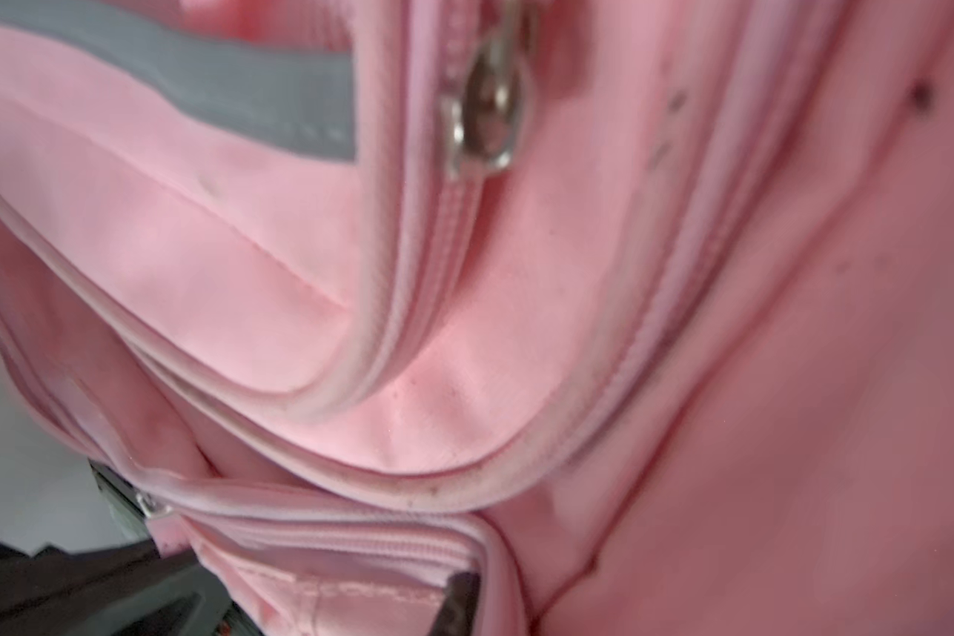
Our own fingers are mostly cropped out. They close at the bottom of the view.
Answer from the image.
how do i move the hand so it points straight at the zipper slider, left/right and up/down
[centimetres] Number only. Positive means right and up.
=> -0.4, 8.2
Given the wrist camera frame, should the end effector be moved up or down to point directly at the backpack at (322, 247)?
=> up
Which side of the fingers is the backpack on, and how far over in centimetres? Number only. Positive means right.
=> -3.0
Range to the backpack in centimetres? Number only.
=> 7.3
